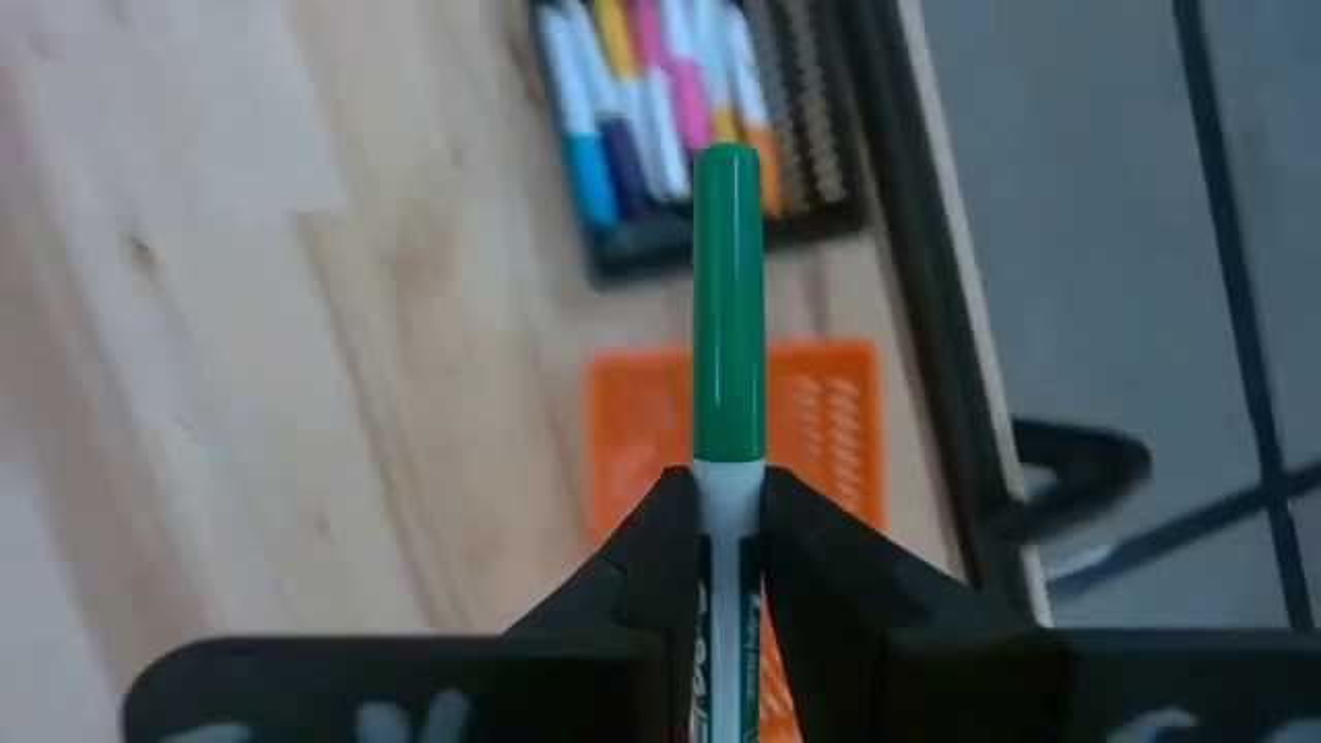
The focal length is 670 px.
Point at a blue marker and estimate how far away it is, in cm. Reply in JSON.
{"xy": [585, 153], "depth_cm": 26.9}
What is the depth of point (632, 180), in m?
0.28
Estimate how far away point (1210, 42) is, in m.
1.46
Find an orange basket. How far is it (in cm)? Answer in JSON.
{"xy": [822, 374], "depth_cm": 26.5}
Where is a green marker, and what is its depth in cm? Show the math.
Pixel: (727, 188)
Endpoints: (694, 443), (764, 443)
Size in the image = 764 − 694 = 70 px
Real size ≈ 1.0 cm
Depth = focal length × real size / size in the image = 670 × 1.0 / 70 = 9.6 cm
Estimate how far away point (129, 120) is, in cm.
24.0
